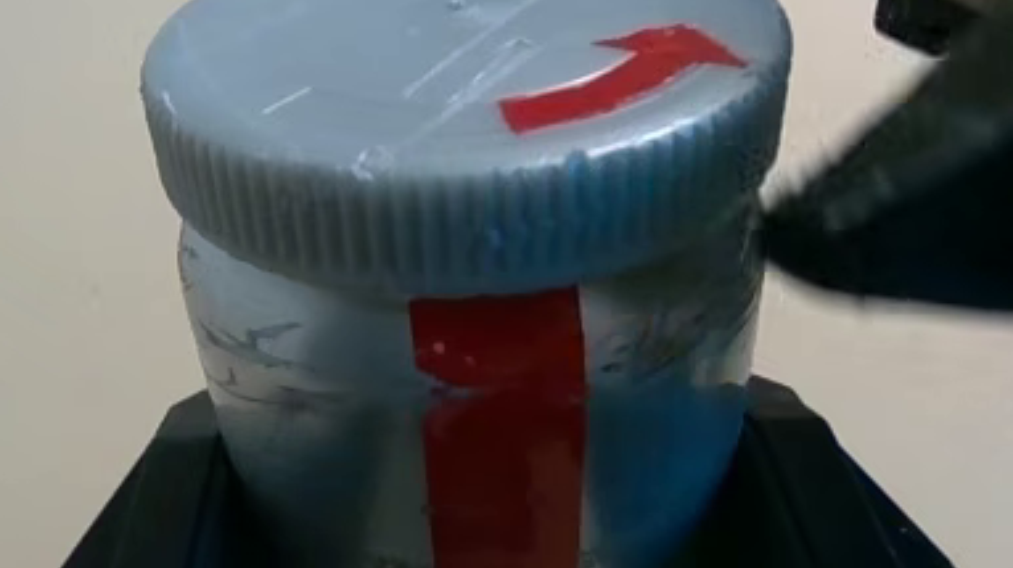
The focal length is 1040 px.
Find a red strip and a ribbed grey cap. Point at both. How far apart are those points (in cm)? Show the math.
Red strip: at (501, 437), depth ≈ 8.0 cm
Ribbed grey cap: at (514, 104), depth ≈ 7.3 cm
Difference in the image plane ≈ 2.4 cm
Depth difference = 8.0 - 7.3 = 0.7 cm
Total distance = √(difference in the image plane² + depth difference²) = √(2.4² + 0.7²) = 2.5 cm
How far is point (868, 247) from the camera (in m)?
0.079
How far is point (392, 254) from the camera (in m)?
0.071
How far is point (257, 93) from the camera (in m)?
0.077
